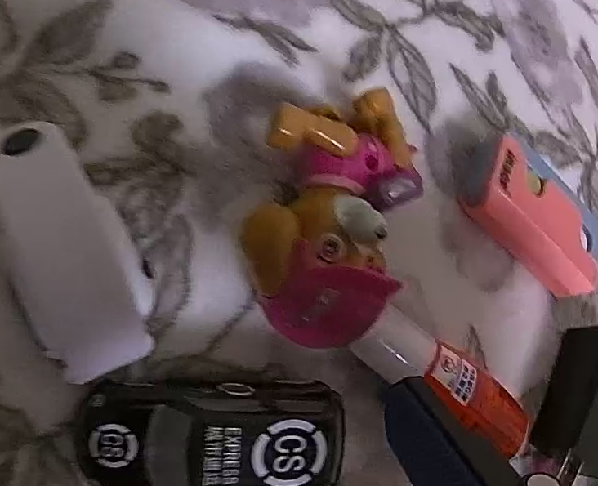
am i right that the car near (211, 448) is further from camera than the white roll near (67, 249)
(a) Yes
(b) No
(a)
Give me the depth of the pup toy near (325, 225).
(a) 2.7 inches
(b) 5.0 inches
(b)
Need to know if the spot at (585, 72) is further from the camera than the spot at (294, 296).
(a) No
(b) Yes
(b)
Estimate how far from the lens the spot at (127, 132) is.
(a) 5.6 inches
(b) 3.4 inches
(a)
In this image, which is closer: the spot at (61, 229) or the spot at (332, 422)?
(a) the spot at (61, 229)
(b) the spot at (332, 422)
(a)
Depth to the spot at (60, 416), please.
(a) 9.6 inches
(b) 2.3 inches
(c) 4.7 inches
(c)
